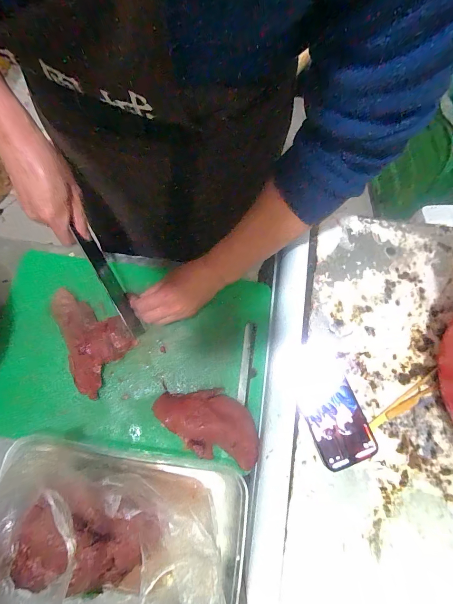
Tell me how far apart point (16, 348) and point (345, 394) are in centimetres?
53.2

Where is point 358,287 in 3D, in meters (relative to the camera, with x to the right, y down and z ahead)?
(0.206, -0.019, 0.507)

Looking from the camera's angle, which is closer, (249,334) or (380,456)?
(380,456)

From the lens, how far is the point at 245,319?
546 millimetres

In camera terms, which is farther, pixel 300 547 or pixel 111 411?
pixel 111 411

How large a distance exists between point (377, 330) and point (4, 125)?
0.561m

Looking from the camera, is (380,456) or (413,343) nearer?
(380,456)

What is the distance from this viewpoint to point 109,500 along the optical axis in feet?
1.294

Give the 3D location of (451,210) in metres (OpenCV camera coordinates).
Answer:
(0.391, -0.155, 0.586)

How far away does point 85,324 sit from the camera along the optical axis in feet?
1.613

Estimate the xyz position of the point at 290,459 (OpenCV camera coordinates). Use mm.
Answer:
(87, 223, 420)

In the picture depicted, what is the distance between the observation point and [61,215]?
0.394m

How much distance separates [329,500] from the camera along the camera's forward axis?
1.345 feet

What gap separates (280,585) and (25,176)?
0.602 metres

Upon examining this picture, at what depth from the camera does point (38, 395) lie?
47.5 centimetres

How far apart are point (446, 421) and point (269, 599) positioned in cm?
34.0

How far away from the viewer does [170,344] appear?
1.707ft

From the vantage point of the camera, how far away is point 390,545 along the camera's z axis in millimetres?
401

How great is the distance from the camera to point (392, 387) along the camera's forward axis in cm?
46.2

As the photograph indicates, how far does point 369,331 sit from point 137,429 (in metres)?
0.394

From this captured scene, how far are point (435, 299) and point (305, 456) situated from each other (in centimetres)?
32.3
